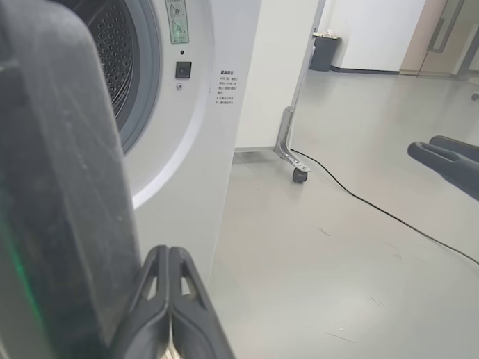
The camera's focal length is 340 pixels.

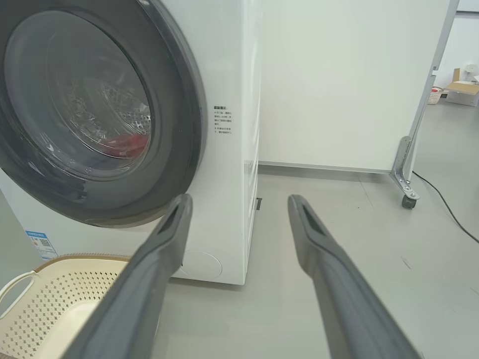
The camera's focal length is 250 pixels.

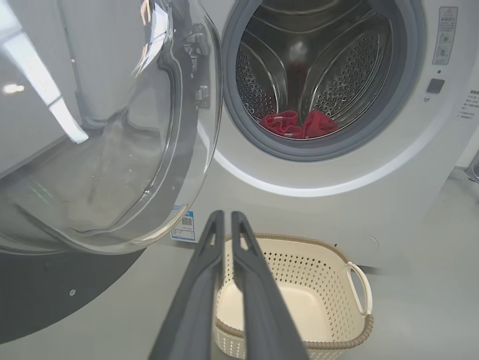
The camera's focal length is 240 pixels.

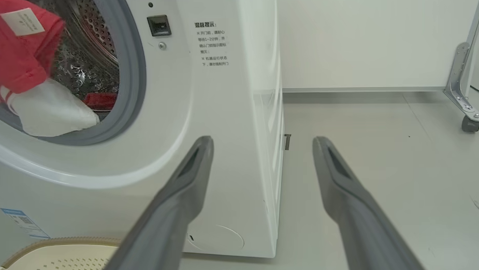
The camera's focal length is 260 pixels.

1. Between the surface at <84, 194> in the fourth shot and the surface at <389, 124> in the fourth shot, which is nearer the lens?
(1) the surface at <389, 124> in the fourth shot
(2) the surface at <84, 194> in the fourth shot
2
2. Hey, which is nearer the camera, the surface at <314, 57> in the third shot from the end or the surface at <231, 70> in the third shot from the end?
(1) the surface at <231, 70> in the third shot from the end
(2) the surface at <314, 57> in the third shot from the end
1
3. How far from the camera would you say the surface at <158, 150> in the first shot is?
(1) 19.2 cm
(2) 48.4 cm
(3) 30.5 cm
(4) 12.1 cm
2
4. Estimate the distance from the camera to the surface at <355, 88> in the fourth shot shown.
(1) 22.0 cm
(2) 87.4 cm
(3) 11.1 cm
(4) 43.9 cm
2
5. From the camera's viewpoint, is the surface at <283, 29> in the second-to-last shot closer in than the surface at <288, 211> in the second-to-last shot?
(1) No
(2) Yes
1
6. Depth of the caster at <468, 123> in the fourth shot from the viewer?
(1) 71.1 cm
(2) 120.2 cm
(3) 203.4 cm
1
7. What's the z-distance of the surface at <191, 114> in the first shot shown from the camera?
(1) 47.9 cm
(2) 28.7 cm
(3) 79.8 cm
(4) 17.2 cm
1
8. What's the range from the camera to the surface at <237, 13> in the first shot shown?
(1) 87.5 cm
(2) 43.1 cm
2
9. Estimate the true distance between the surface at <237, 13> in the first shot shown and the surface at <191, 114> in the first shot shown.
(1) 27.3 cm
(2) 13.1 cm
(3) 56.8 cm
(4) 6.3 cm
2
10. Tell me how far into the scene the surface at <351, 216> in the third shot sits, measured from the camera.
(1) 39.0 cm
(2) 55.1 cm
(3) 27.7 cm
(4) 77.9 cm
2
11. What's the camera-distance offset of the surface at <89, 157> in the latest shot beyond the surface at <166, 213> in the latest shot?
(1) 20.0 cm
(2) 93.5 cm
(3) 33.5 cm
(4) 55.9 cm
3
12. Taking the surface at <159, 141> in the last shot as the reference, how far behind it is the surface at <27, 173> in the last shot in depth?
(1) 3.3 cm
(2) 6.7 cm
2
